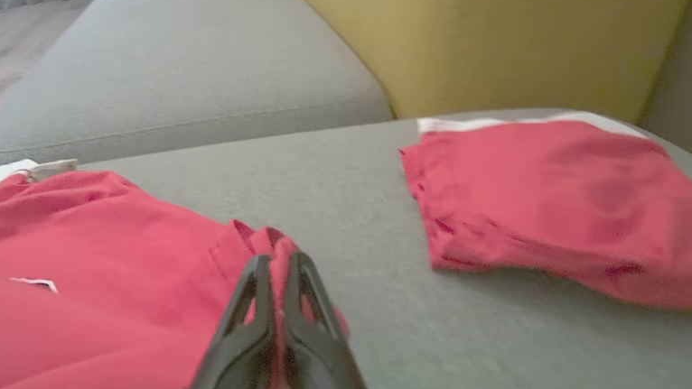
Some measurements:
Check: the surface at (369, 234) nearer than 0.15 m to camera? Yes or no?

No

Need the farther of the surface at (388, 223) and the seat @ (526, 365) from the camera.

The surface at (388, 223)

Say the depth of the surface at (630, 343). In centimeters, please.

22.5 cm

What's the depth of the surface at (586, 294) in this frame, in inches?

9.8 in

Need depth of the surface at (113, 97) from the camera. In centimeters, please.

55.3 cm

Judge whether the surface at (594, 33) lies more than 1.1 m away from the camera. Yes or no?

No

